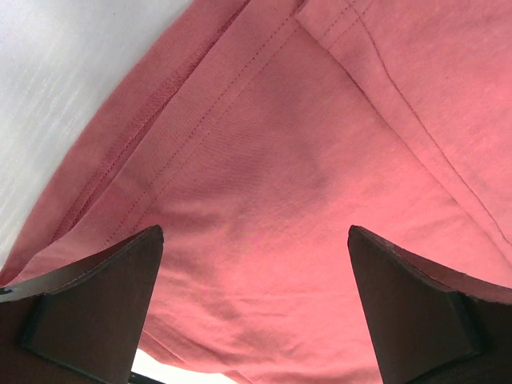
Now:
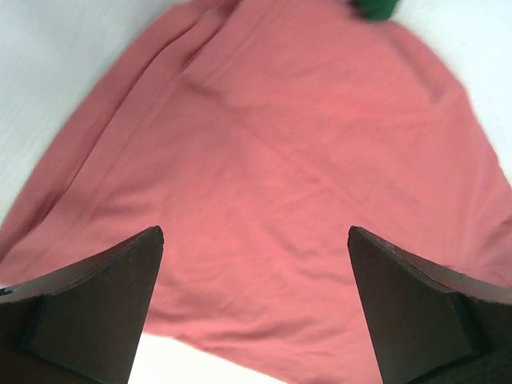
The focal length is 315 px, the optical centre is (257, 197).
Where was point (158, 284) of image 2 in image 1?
[214, 315]
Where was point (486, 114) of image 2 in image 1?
out of view
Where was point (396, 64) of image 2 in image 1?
out of view
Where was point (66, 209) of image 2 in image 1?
[105, 212]
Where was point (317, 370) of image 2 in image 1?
out of view
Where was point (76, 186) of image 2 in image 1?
[120, 182]
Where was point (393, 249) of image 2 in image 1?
on the gripper
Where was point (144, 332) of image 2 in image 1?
[189, 369]
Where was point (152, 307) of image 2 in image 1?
[202, 342]
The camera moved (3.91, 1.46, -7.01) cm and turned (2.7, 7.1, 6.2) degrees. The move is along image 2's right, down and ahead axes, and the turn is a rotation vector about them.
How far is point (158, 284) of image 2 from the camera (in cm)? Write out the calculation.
In image 1: (214, 315)
Lens distortion: small
Corrected for the turn = (214, 315) rotated by (-2.7, -7.1, -6.2) degrees = (187, 341)
Parallax in y = 341 − 284 = 57 px
Pixels from centre = 341 − 197 = 144 px
Depth = (focal length × move down − pixels from centre × move ahead) ÷ parallax = (315 × 1.46 − 144 × (-7.01)) ÷ 57 = (459.9 − (-1009.44)) ÷ 57 = 1469.34 ÷ 57 = 25.8 cm
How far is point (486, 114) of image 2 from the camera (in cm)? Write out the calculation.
In image 1: out of view, so can't triangulate
Depth ≈ 31.3 cm
